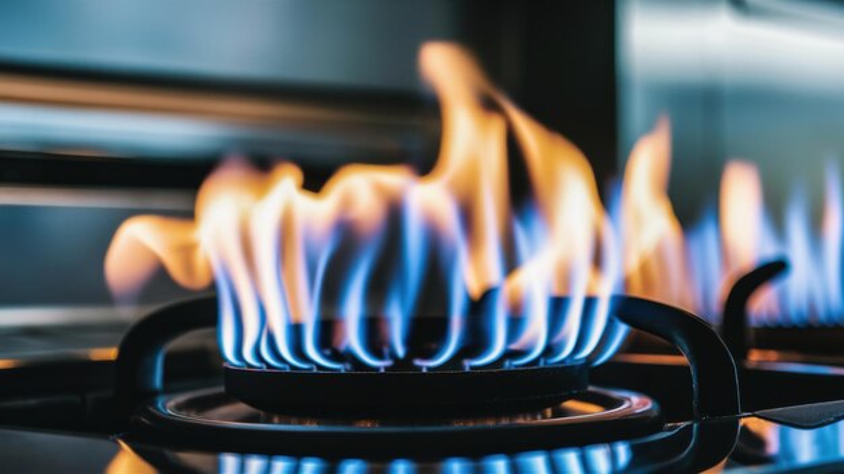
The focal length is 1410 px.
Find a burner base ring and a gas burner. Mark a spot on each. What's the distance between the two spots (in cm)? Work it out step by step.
Burner base ring: pixel (390, 436), depth ≈ 33.0 cm
Gas burner: pixel (406, 399), depth ≈ 34.9 cm
Offset across the image ≈ 0.7 cm
Depth offset = 34.9 − 33.0 = 1.9 cm
Total distance = √(offset across the image² + depth offset²) = √(0.7² + 1.9²) = 2.0 cm
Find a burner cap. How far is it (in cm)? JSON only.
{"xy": [405, 391], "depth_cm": 34.9}
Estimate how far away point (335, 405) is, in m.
0.353
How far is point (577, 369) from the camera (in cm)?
37.3
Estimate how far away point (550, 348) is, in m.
0.392
